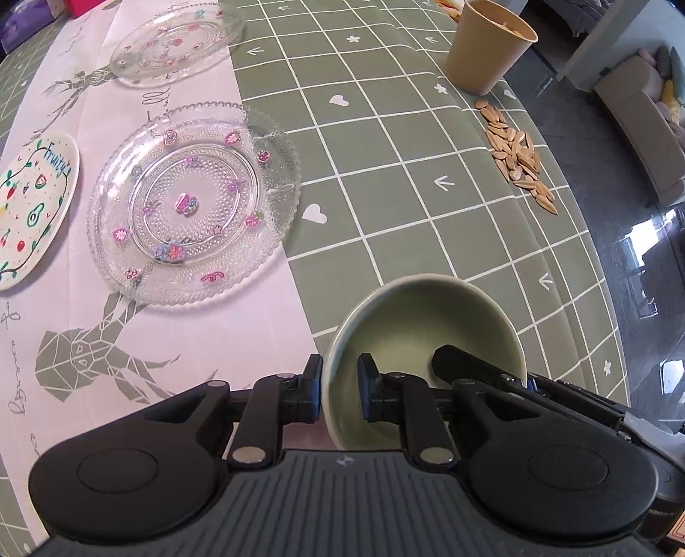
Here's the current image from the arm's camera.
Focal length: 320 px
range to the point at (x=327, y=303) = 185 millimeters
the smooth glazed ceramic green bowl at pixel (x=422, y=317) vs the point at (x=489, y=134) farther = the point at (x=489, y=134)
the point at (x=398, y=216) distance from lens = 206 millimeters
